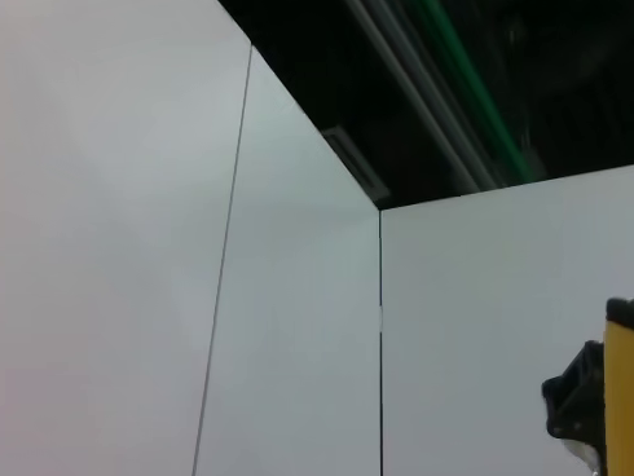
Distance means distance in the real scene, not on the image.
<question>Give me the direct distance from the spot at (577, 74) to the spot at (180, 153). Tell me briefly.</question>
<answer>Roughly 275.7 cm in a straight line.</answer>
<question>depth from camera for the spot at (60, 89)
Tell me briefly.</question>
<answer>Roughly 63.6 cm from the viewpoint.</answer>
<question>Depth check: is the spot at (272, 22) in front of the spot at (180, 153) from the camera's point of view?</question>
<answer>nope</answer>
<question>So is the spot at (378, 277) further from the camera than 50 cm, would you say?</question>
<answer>yep</answer>
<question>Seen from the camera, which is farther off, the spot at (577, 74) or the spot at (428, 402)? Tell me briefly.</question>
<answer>The spot at (577, 74) is deeper.</answer>
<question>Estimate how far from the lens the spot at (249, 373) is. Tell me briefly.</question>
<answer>Estimated at 80.9 cm.</answer>
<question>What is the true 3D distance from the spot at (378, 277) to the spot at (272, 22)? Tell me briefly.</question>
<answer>About 165.4 cm, straight-line.</answer>
